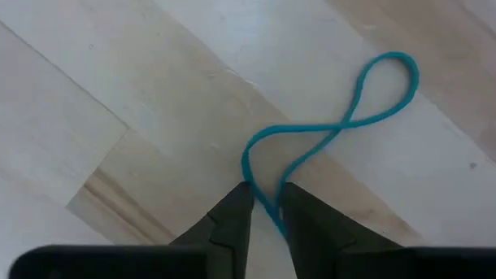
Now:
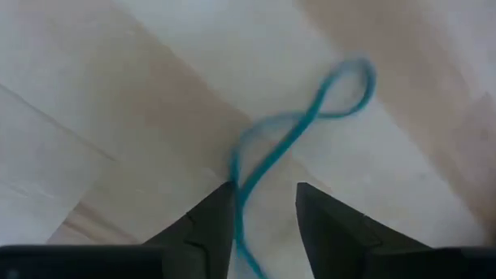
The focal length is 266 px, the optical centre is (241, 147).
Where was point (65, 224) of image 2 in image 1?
[84, 187]
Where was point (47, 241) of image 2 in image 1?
[66, 207]
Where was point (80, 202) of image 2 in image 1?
[99, 166]
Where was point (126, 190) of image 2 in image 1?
[139, 157]
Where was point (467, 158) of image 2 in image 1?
out of view
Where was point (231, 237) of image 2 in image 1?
on the gripper
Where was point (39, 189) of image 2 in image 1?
[65, 150]
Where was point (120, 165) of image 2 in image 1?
[136, 132]
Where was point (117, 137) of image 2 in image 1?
[134, 104]
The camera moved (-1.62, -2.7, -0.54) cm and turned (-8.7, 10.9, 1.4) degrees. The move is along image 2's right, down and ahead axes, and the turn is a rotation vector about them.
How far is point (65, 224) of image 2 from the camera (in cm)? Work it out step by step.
In image 1: (84, 187)
Lens distortion: small
Without the rotation = (84, 187) rotated by (8.7, -10.9, -1.4) degrees = (10, 154)
Shift in y = 154 - 224 = -70 px
Pixels from centre = 154 - 147 = 7 px
Depth = (focal length * move down - pixels from centre * move ahead) / shift = (266 * (-2.7) - 7 * (-0.54)) / (-70) = (-718.2 - (-3.78)) / (-70) = -714.42 / (-70) = 10.2 cm
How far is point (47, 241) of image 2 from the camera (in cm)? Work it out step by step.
In image 1: (66, 207)
Lens distortion: small
Without the rotation = (66, 207) rotated by (8.7, -10.9, -1.4) degrees = (-10, 177)
Shift in y = 177 - 241 = -64 px
Pixels from centre = 177 - 147 = 30 px
Depth = (focal length * move down - pixels from centre * move ahead) / shift = (266 * (-2.7) - 30 * (-0.54)) / (-64) = (-718.2 - (-16.2)) / (-64) = -702 / (-64) = 11.0 cm
